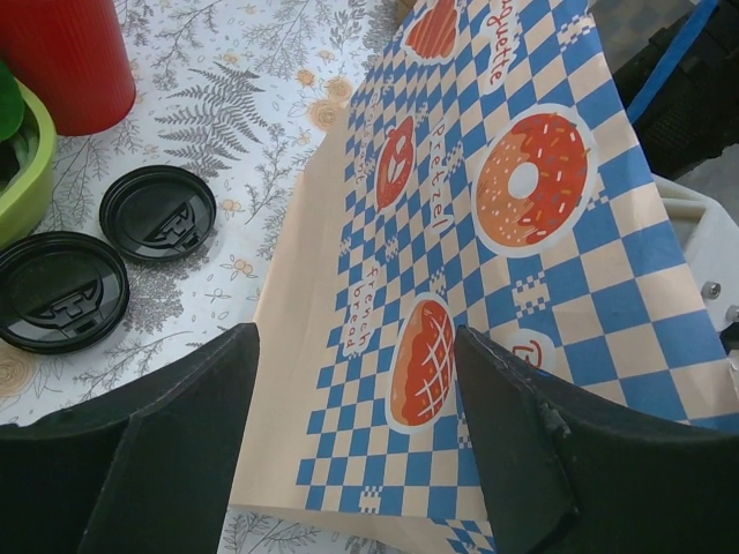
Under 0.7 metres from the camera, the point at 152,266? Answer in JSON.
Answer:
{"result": true}
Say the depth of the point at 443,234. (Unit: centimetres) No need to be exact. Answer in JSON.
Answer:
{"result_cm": 19}
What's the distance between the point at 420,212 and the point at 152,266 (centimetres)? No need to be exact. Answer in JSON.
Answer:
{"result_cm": 27}
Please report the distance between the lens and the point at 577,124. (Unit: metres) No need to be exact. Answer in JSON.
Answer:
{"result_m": 0.14}
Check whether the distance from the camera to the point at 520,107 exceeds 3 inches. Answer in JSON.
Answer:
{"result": true}
